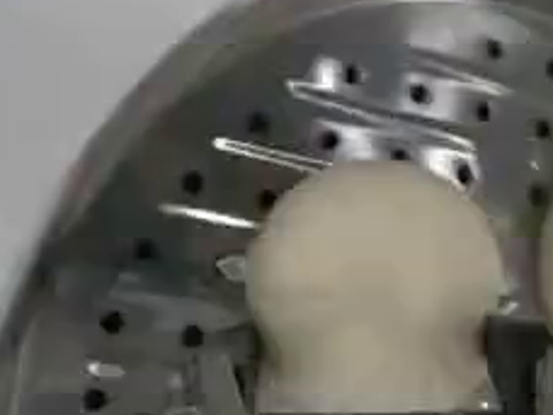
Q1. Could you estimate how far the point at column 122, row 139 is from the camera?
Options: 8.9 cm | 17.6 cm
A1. 17.6 cm

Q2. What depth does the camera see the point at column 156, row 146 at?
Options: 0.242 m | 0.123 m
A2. 0.242 m

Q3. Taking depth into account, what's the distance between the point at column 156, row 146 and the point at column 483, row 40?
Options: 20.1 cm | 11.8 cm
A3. 11.8 cm

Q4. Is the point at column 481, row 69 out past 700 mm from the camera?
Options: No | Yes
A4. No

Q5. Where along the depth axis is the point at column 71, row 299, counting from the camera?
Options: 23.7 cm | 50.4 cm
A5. 23.7 cm

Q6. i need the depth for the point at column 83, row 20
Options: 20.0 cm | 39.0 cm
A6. 39.0 cm

